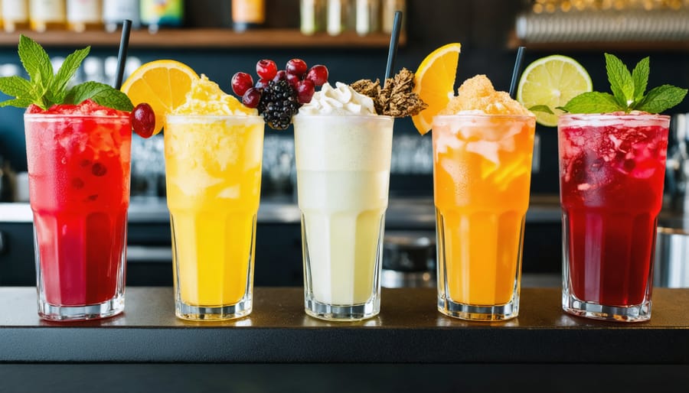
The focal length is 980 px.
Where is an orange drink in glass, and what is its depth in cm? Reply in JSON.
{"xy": [481, 210], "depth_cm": 70.9}
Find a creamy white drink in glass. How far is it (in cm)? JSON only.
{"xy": [342, 202], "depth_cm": 71.0}
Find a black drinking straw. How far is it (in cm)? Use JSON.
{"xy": [393, 45], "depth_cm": 72.5}
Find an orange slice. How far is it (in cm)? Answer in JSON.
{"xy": [435, 82], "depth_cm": 74.3}
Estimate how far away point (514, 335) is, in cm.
67.7
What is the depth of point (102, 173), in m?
0.699
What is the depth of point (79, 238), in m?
0.703
